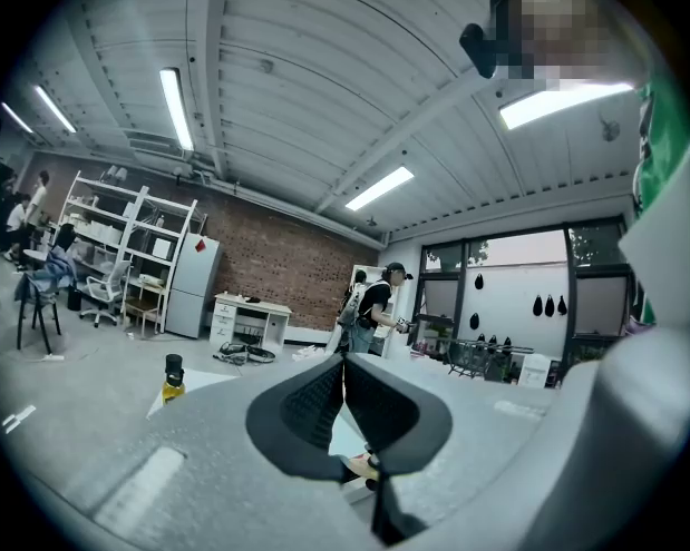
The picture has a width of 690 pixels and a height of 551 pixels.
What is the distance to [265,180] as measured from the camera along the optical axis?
2812mm

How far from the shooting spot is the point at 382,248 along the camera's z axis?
4209 mm

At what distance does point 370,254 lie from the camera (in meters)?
4.357

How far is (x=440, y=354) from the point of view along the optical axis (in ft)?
9.213

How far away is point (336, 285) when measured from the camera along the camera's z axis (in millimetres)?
3886

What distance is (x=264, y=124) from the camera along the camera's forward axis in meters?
1.551

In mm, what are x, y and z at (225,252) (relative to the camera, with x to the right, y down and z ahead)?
(-2222, -430, 2754)

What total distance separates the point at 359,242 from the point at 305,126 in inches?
112.78

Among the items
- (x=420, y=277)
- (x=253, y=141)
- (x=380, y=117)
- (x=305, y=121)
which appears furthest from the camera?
(x=420, y=277)

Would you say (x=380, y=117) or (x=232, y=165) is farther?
(x=232, y=165)

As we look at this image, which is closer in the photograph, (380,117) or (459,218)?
(380,117)

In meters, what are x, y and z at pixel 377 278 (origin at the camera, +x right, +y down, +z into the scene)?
(0.700, 0.073, 3.608)

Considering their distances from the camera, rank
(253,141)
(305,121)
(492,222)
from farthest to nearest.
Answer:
1. (492,222)
2. (253,141)
3. (305,121)

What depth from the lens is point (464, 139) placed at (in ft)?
4.176

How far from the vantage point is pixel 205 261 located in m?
2.100

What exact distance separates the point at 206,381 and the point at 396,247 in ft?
13.393

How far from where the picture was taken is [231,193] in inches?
101.76

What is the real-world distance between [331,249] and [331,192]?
1432mm

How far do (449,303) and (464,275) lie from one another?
23.34 inches

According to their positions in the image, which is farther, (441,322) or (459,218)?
(441,322)

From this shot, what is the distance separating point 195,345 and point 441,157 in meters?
4.162

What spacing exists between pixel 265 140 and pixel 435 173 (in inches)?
93.26

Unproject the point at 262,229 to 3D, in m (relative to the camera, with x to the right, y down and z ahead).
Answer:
(-1.629, -0.899, 3.076)
